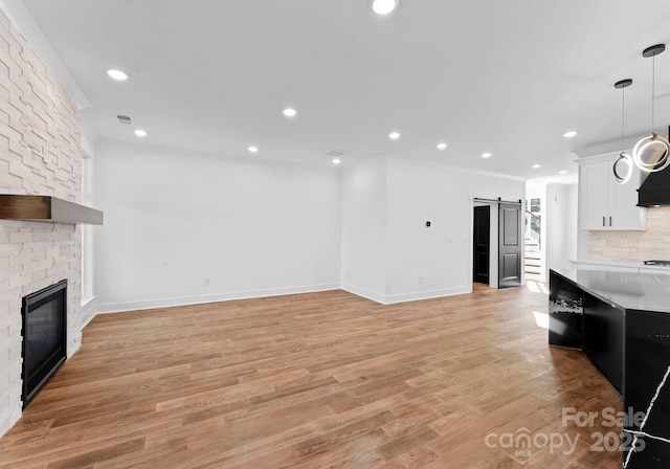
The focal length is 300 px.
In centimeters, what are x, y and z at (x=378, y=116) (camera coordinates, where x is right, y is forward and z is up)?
(54, 371, 147)

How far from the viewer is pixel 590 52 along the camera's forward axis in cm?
235

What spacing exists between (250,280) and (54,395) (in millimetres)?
3558

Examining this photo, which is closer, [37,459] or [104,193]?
[37,459]

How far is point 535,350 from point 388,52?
340cm

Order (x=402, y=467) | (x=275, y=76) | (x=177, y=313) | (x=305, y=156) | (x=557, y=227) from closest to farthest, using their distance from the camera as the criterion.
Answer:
(x=402, y=467) < (x=275, y=76) < (x=177, y=313) < (x=305, y=156) < (x=557, y=227)

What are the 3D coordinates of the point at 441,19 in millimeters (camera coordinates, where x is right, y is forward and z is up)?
(716, 2010, 1449)

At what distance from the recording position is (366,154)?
5.46 metres

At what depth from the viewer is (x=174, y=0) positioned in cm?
187

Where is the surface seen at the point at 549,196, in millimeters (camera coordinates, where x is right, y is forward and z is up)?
(5964, 8312, 1065)

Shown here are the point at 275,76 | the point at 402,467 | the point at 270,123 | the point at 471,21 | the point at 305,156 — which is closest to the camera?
the point at 402,467

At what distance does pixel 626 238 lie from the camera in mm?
4723

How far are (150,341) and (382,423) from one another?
2932 millimetres

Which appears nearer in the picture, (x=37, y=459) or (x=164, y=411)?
(x=37, y=459)

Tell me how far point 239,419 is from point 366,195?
15.3 ft

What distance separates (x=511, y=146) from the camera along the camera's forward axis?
486 centimetres

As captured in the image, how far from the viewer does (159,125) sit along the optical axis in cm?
405

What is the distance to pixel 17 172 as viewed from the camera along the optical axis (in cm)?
210

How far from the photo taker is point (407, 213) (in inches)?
225

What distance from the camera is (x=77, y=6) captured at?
6.39 feet

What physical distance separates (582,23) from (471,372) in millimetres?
2841

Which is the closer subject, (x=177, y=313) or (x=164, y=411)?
(x=164, y=411)

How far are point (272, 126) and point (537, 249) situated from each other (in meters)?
8.55
